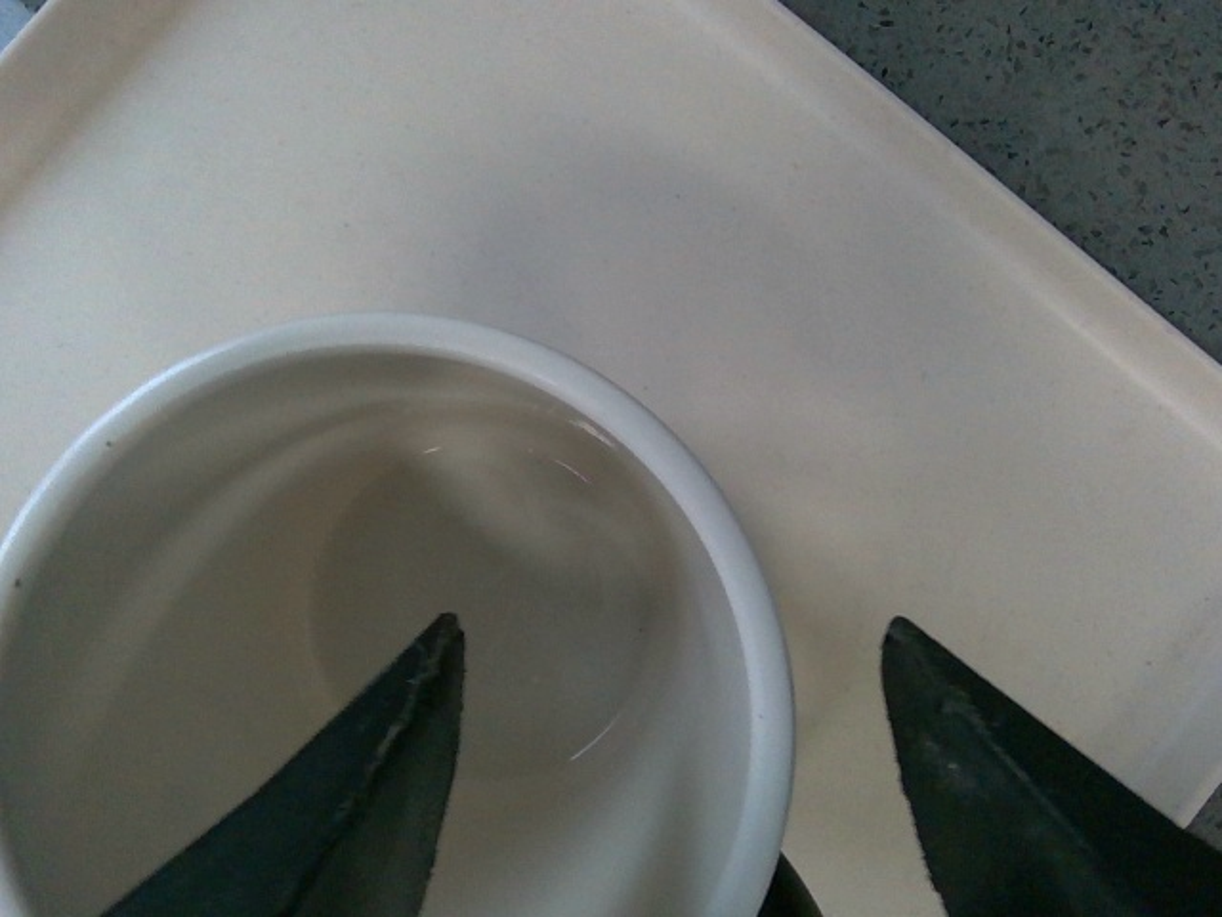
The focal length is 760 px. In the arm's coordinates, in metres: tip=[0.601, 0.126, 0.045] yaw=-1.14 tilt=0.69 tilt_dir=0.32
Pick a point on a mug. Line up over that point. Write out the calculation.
Mug: at (573, 497)
Spot straight below the gripper: (671, 638)
Gap right in the picture ~ -0.010 m
Gap up in the picture ~ 0.027 m
Picture right, in the arm's axes = (cos(yaw), sin(yaw)) = (cos(-1.14), sin(-1.14)) = (0.418, -0.909)
Picture up, in the arm's axes = (-sin(yaw), cos(yaw)) = (0.909, 0.418)
Move = gap right * picture right + gap up * picture up = -0.010 * (0.418, -0.909) + 0.027 * (0.909, 0.418) = (0.020, 0.020) m
Goal = tip + move = (0.601, 0.126) + (0.020, 0.020) = (0.621, 0.146) m
Length of the move = sqrt(0.020**2 + 0.020**2) = 0.028 m
Lined up before moving (within 0.02 m)? 0.028 >= 0.02, so no
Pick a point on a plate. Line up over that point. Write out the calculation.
Plate: at (917, 383)
Spot straight below the gripper: (671, 638)
Gap right in the picture ~ 0.069 m
Gap up in the picture ~ 0.055 m
Picture right, in the arm's axes = (cos(yaw), sin(yaw)) = (cos(-1.14), sin(-1.14)) = (0.418, -0.909)
Picture up, in the arm's axes = (-sin(yaw), cos(yaw)) = (0.909, 0.418)
Move = gap right * picture right + gap up * picture up = 0.069 * (0.418, -0.909) + 0.055 * (0.909, 0.418) = (0.079, -0.040) m
Goal = tip + move = (0.601, 0.126) + (0.079, -0.040) = (0.680, 0.086) m
Length of the move = sqrt(0.079**2 + (-0.040)**2) = 0.089 m
Lined up before moving (within 0.02 m)? 0.089 >= 0.02, so no
